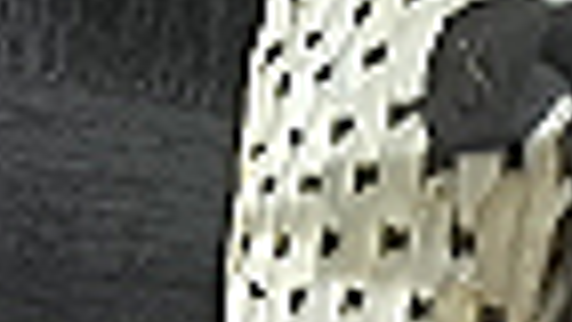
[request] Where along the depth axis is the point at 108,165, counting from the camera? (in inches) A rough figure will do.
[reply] Looks like 20 inches.
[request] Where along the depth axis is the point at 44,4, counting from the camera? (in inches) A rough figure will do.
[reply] Looks like 19 inches.
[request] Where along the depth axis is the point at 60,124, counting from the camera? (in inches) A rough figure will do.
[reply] Looks like 20 inches.
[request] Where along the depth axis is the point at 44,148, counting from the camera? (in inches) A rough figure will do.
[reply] Looks like 19 inches.
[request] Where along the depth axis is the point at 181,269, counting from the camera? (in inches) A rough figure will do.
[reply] Looks like 21 inches.
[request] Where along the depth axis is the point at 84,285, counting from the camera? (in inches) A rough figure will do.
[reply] Looks like 20 inches.
